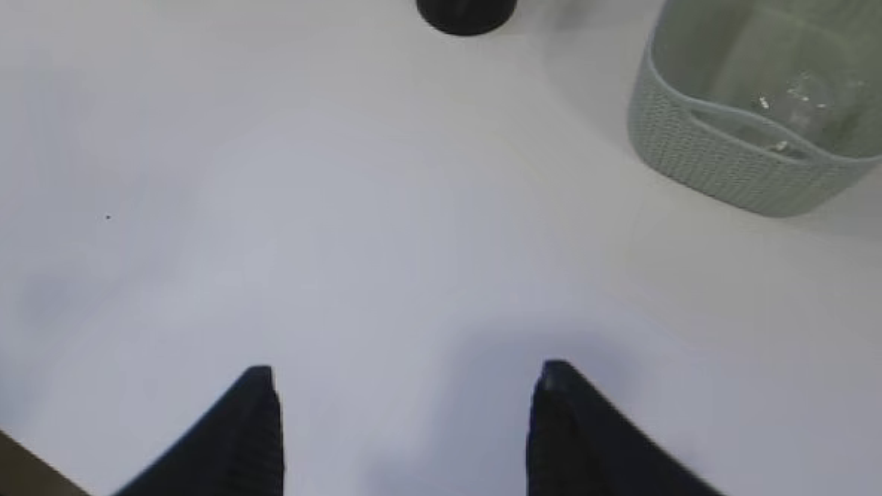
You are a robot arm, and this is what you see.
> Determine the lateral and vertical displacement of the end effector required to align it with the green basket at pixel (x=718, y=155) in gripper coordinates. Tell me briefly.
You'd move 19.5 centimeters to the right and 6.7 centimeters down.
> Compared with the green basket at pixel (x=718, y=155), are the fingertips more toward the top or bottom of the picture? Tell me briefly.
The fingertips are closer to the bottom edge than the green basket at pixel (x=718, y=155).
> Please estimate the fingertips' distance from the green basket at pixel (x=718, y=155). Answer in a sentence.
The green basket at pixel (x=718, y=155) is located 37.4 centimeters from the end effector's fingertips.
